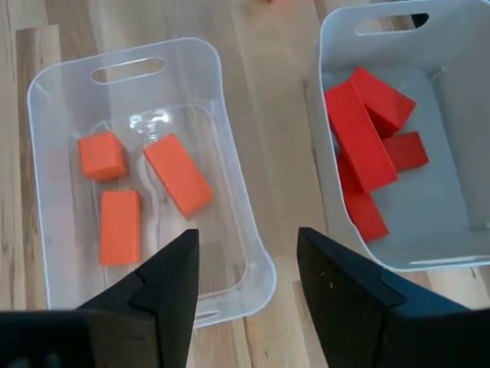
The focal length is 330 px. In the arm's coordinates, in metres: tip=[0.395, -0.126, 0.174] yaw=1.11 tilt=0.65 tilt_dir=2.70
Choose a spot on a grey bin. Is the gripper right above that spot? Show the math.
Grey bin: pixel (486, 41)
Spot straight below the gripper: (234, 268)
Offset right in the picture ≈ 0.199 m
Offset up in the picture ≈ 0.171 m
Picture right, in the arm's axes = (cos(yaw), sin(yaw)) = (cos(1.11), sin(1.11)) = (0.445, 0.896)
Picture up, in the arm's axes = (-sin(yaw), cos(yaw)) = (-0.896, 0.445)
Move = offset right × picture right + offset up × picture up = 0.199 × (0.445, 0.896) + 0.171 × (-0.896, 0.445) = (-0.065, 0.254) m
New position = tip + move = (0.395, -0.126) + (-0.065, 0.254) = (0.330, 0.128) m
Distance to move = √((-0.065)² + 0.254²) = 0.262 m
Lined up (within 0.02 m)? 0.262 ≥ 0.02, so no
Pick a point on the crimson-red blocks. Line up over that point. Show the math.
Crimson-red blocks: pixel (361, 130)
Spot straight below the gripper: (234, 268)
Offset right in the picture ≈ 0.103 m
Offset up in the picture ≈ 0.107 m
Picture right, in the arm's axes = (cos(yaw), sin(yaw)) = (cos(1.11), sin(1.11)) = (0.445, 0.896)
Picture up, in the arm's axes = (-sin(yaw), cos(yaw)) = (-0.896, 0.445)
Move = offset right × picture right + offset up × picture up = 0.103 × (0.445, 0.896) + 0.107 × (-0.896, 0.445) = (-0.050, 0.140) m
New position = tip + move = (0.395, -0.126) + (-0.050, 0.140) = (0.345, 0.014) m
Distance to move = √((-0.050)² + 0.140²) = 0.149 m
Lined up to begin with (within 0.02 m)? 0.149 ≥ 0.02, so no
